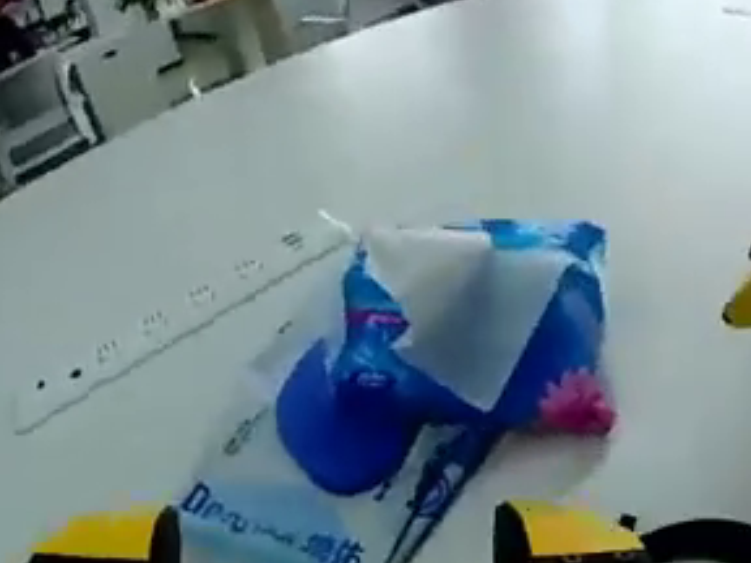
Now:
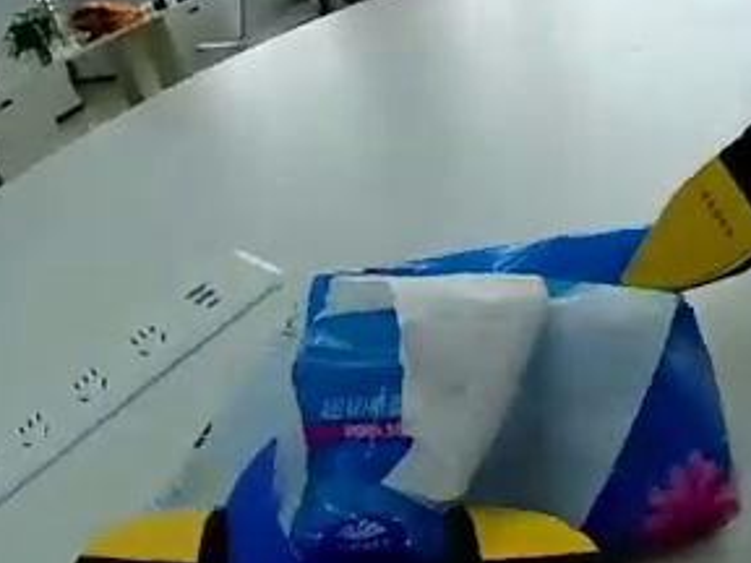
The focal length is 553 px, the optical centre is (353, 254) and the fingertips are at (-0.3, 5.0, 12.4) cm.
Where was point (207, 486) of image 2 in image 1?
[280, 360]
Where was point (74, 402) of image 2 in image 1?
[188, 306]
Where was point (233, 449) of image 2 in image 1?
[301, 339]
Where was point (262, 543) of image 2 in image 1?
[309, 391]
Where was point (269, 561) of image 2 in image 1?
[311, 402]
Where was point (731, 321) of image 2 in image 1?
[677, 292]
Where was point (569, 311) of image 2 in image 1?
[502, 257]
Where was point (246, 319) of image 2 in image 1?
[323, 260]
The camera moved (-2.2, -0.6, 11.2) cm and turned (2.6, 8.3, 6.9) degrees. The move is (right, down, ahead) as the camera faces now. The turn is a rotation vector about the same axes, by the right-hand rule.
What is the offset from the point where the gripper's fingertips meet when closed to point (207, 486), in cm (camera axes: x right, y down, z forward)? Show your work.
Same point in image 1: (280, 360)
Lens distortion: too large to triangulate
Estimated depth: about 18.9 cm
Right of the camera: about -5.5 cm
Down from the camera: about 8.7 cm
From the fingertips = (right, down, depth) - fingertips = (-5.5, 8.7, 18.9) - (-0.3, 5.0, 12.4) = (-5.2, 3.7, 6.5) cm
Between the fingers? no
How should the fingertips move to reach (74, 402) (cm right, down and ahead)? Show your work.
Same point in image 1: (188, 306)
Lens distortion: too large to triangulate
Estimated depth: about 27.1 cm
Right of the camera: about -15.5 cm
Down from the camera: about 8.2 cm
From the fingertips = (right, down, depth) - fingertips = (-15.5, 8.2, 27.1) - (-0.3, 5.0, 12.4) = (-15.2, 3.2, 14.7) cm
Between the fingers? no
